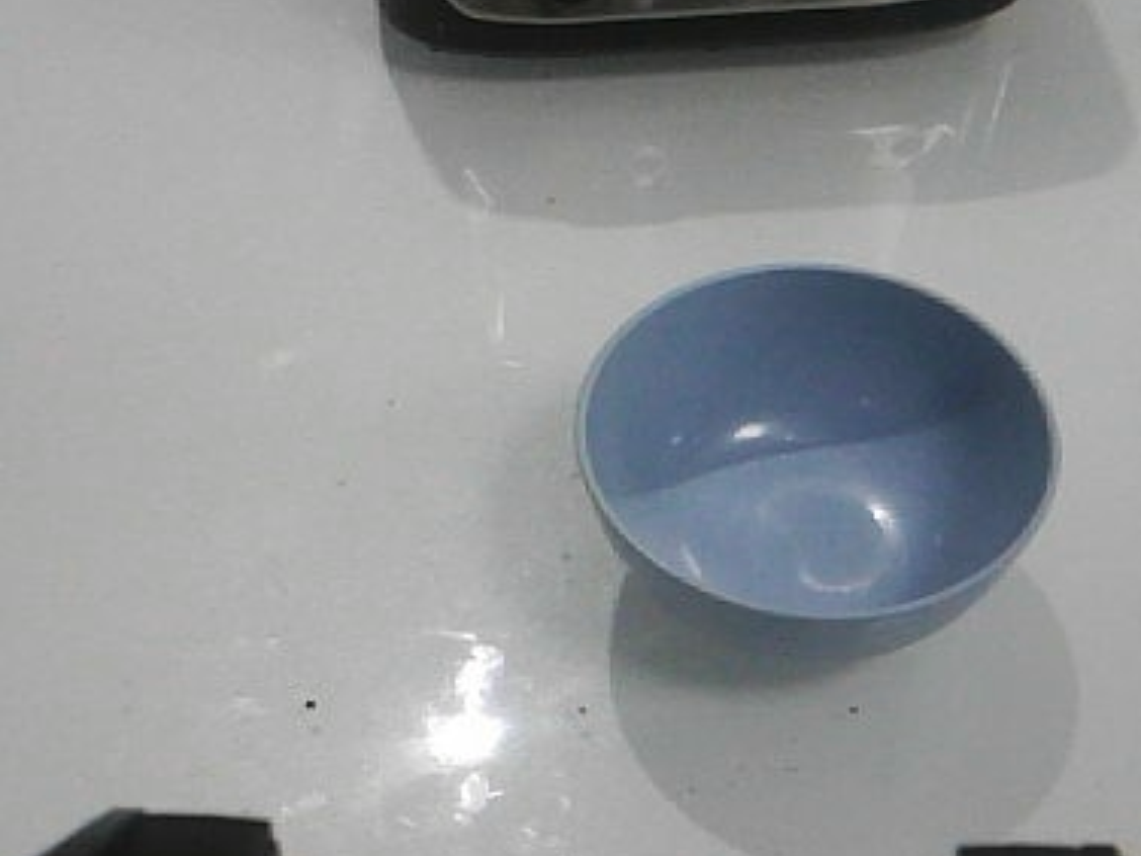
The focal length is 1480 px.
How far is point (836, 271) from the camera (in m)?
0.457
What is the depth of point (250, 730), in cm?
42.5
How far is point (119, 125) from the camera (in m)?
0.596
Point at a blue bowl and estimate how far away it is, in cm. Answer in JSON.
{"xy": [820, 456], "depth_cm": 47.8}
